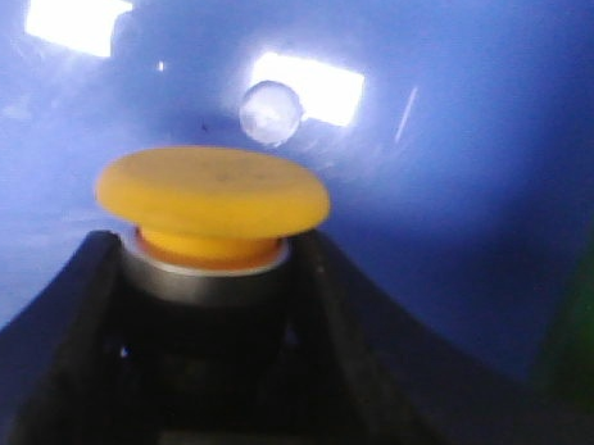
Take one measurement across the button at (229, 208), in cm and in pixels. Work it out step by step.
Real size: about 3.9 cm
Edges: (99, 203), (328, 212)
Apparent size = sqrt((328 - 99)^2 + (212 - 203)^2) = 229 px
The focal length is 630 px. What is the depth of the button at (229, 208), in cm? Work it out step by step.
Depth = focal length * real size / apparent size = 630 * 3.9 / 229 = 10.7 cm
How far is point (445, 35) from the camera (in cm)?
14.7
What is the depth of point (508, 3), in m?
0.14
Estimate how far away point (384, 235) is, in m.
0.15
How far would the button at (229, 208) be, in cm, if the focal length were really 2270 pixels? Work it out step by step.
Depth = focal length * real size / apparent size = 2270 * 3.9 / 229 = 38.7 cm
